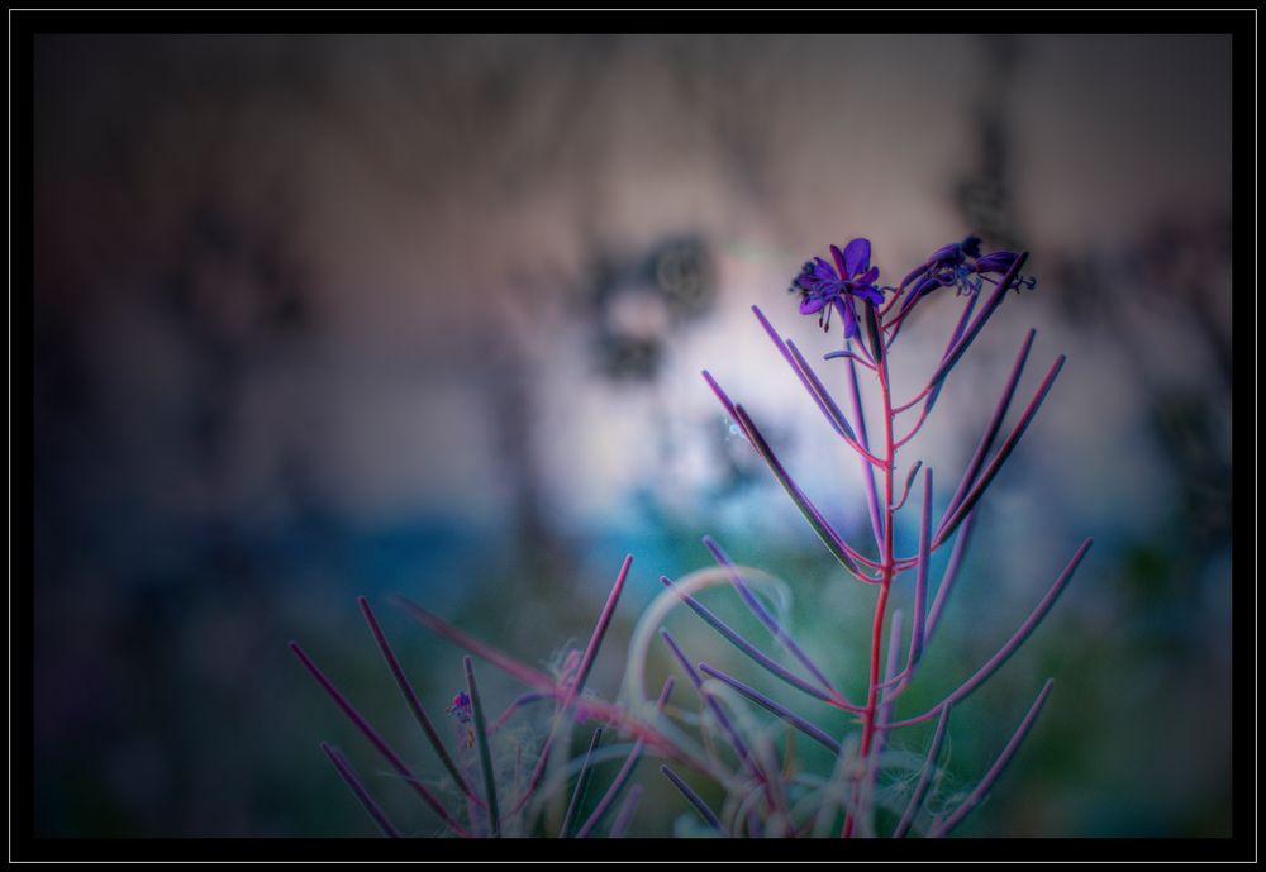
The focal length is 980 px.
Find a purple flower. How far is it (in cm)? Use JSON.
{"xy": [958, 270], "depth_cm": 32.5}
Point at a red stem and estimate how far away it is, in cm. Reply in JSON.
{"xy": [881, 594], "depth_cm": 32.5}
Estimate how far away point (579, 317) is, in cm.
39.9
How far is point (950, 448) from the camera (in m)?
0.39
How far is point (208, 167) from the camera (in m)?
0.40
